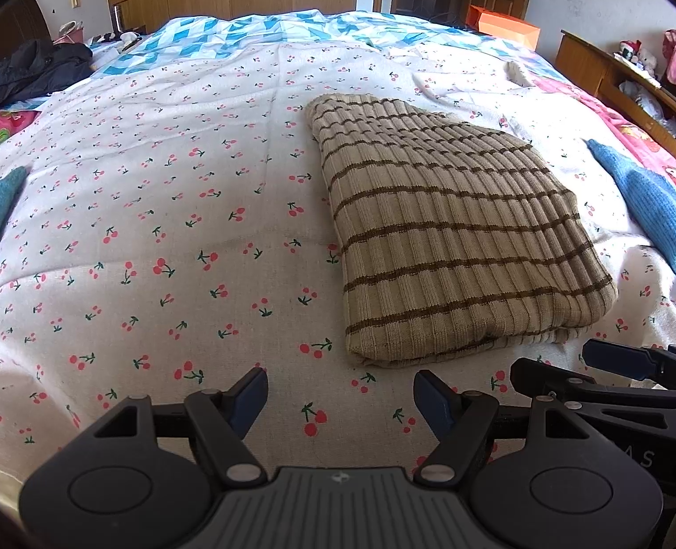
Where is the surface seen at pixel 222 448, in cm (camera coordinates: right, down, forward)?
(-2.6, 3.8, 6.3)

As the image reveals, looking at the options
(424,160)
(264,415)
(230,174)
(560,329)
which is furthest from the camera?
(230,174)

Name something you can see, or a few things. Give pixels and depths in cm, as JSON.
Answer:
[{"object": "cherry-print sheet", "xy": [160, 239], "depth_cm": 22.6}]

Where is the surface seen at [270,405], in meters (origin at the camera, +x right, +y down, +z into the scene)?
(-0.036, 0.069, 0.162)

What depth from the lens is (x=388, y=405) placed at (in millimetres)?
166

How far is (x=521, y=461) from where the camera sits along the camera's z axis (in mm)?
55

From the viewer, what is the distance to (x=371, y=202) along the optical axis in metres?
0.20

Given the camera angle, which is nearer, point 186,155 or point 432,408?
point 432,408

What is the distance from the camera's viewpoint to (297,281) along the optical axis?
0.21m

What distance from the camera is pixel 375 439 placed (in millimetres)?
155

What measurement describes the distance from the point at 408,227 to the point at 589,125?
0.53 meters

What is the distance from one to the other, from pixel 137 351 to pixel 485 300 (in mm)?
210

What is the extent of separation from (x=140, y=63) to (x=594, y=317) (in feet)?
3.16

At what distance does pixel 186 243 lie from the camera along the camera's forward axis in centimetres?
22.4

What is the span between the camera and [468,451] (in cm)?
6.3

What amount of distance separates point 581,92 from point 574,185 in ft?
2.21

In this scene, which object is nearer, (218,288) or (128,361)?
(128,361)

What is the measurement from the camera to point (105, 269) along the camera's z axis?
0.21 m
